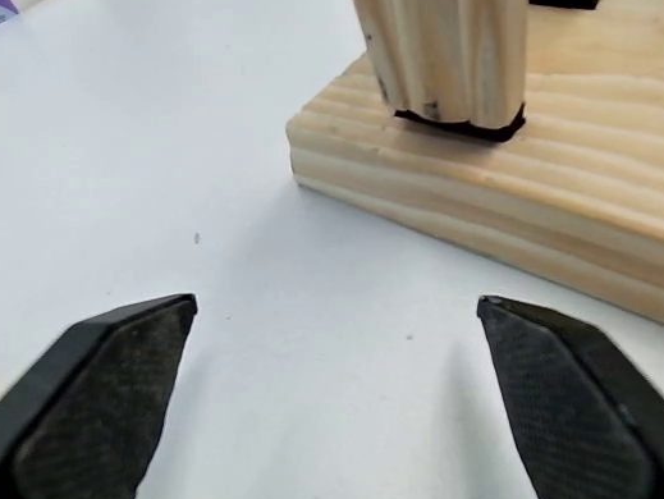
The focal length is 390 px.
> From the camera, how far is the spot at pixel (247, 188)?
168 millimetres
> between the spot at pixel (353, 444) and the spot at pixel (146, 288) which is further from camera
The spot at pixel (146, 288)
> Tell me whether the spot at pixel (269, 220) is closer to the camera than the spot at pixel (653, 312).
No
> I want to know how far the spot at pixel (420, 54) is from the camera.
111 millimetres
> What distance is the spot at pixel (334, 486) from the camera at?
93 millimetres
